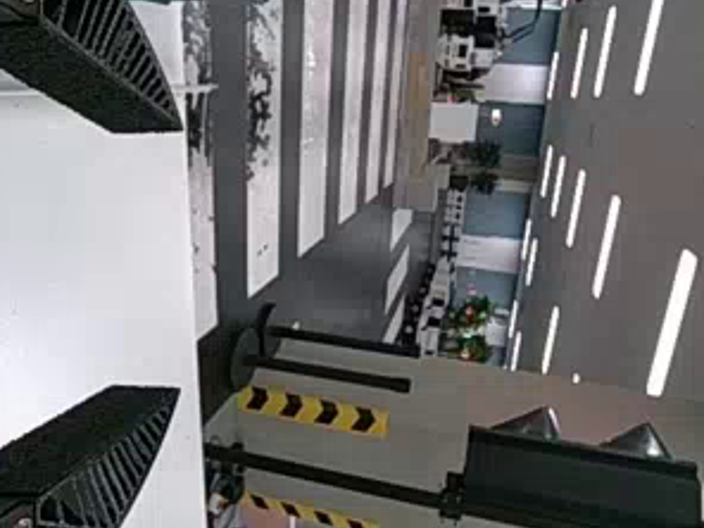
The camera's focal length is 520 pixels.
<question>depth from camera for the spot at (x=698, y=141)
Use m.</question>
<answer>The spot at (x=698, y=141) has a depth from the camera of 3.88 m.</answer>
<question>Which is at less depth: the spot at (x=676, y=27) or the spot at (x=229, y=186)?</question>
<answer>Measured from the camera, the closer of the spot at (x=676, y=27) and the spot at (x=229, y=186) is the spot at (x=229, y=186).</answer>
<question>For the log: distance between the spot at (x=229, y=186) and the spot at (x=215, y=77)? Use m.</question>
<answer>The real-world distance between the spot at (x=229, y=186) and the spot at (x=215, y=77) is approximately 0.48 m.</answer>
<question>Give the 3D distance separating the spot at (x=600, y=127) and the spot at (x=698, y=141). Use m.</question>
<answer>The vector from the spot at (x=600, y=127) to the spot at (x=698, y=141) has a length of 3.63 m.</answer>
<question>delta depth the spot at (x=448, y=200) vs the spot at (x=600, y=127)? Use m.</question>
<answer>From the viewpoint, the spot at (x=448, y=200) is farther than the spot at (x=600, y=127) by approximately 7.11 m.</answer>
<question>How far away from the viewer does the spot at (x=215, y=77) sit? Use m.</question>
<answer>The range from the camera to the spot at (x=215, y=77) is 2.08 m.</answer>
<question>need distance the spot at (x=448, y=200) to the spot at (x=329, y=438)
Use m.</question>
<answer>The spot at (x=448, y=200) and the spot at (x=329, y=438) are 12.34 m apart.</answer>
